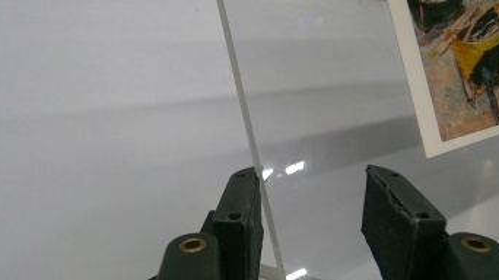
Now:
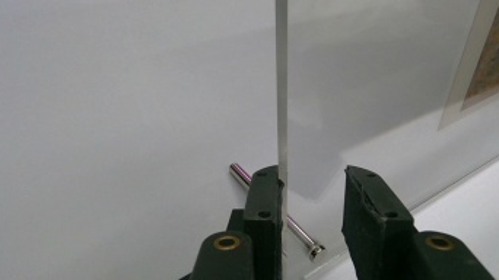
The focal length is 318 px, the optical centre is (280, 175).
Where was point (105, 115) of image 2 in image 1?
[118, 187]
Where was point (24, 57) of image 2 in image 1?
[41, 109]
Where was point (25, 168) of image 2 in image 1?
[22, 244]
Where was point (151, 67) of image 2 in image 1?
[171, 135]
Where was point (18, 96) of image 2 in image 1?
[27, 155]
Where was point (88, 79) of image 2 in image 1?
[104, 141]
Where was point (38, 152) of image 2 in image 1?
[40, 225]
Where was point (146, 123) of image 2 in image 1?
[160, 200]
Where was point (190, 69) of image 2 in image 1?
[211, 141]
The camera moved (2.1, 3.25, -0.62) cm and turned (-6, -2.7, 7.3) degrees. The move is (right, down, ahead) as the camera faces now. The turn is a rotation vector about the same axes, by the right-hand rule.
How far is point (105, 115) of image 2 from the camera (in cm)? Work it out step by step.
Match in image 1: (118, 187)
Lens distortion: small
Without the rotation = (118, 187) rotated by (6, 2.7, -7.3) degrees = (137, 173)
Disparity in y = 173 - 115 = 58 px
Pixels from centre = 173 - 175 = -2 px
Depth = (focal length × move down - pixels from centre × move ahead) / disparity = (318 × 3.25 - (-2) × (-0.62)) / 58 = (1033.5 - 1.24) / 58 = 1032.26 / 58 = 17.8 cm
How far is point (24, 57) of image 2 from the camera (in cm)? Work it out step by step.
Match in image 1: (41, 109)
Lens distortion: small
Without the rotation = (41, 109) rotated by (6, 2.7, -7.3) degrees = (50, 106)
Disparity in y = 106 - 57 = 49 px
Pixels from centre = 106 - 175 = -69 px
Depth = (focal length × move down - pixels from centre × move ahead) / disparity = (318 × 3.25 - (-69) × (-0.62)) / 49 = (1033.5 - 42.78) / 49 = 990.72 / 49 = 20.2 cm
